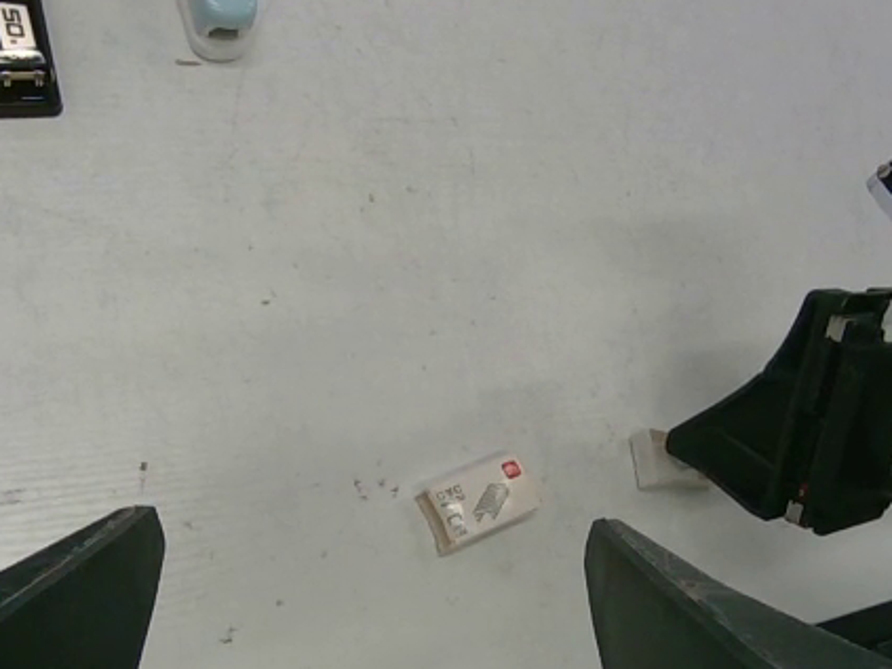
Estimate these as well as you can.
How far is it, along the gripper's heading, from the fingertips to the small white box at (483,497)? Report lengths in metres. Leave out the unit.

0.143

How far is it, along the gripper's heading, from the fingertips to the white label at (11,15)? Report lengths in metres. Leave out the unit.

0.275

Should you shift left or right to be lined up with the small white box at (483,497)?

right

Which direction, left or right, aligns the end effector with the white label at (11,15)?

left

